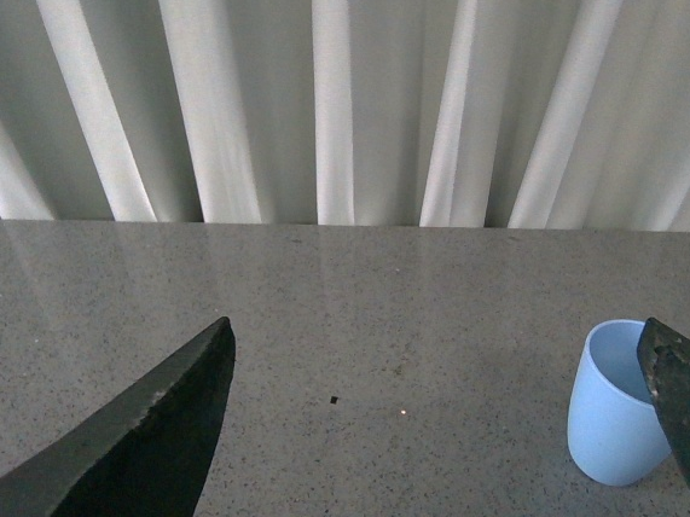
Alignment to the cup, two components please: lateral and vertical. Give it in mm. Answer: right 139 / down 196
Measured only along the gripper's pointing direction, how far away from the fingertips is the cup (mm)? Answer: 122
